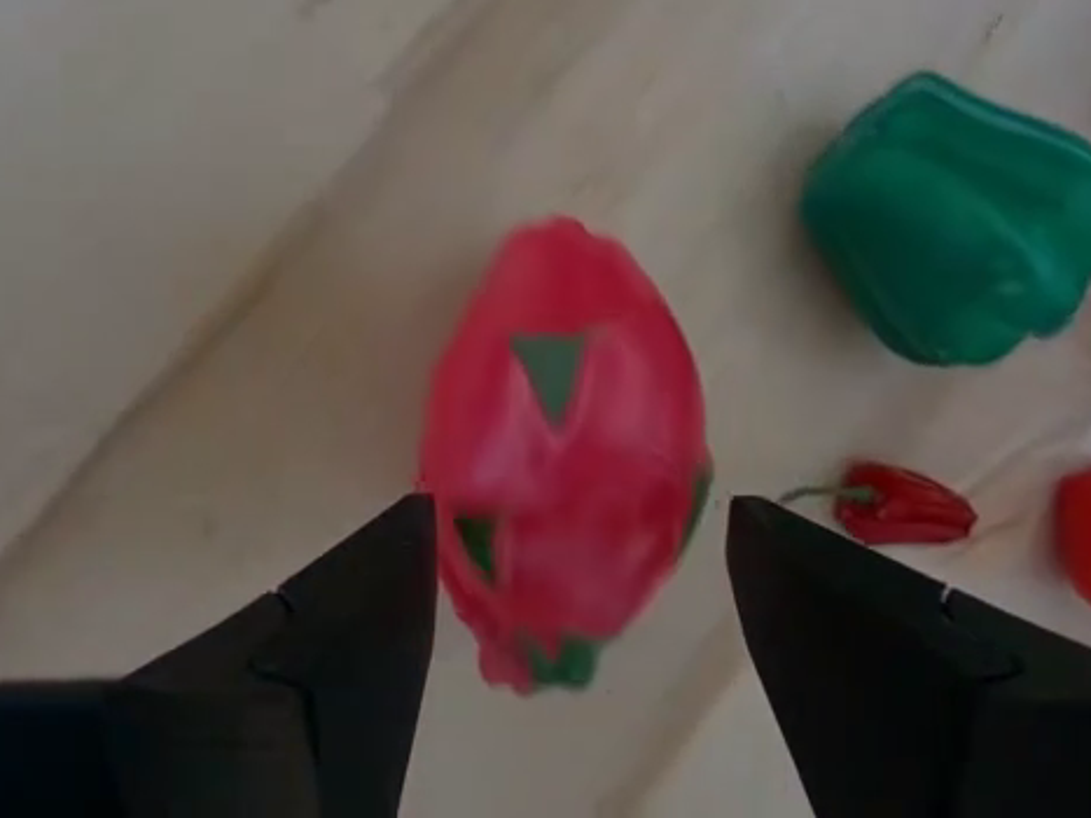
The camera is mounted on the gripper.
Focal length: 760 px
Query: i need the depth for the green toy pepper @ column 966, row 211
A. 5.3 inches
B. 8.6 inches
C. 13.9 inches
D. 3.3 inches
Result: A
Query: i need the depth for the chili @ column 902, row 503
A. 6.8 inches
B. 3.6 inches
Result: A
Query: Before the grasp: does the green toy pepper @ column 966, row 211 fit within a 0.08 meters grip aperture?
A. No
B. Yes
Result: B
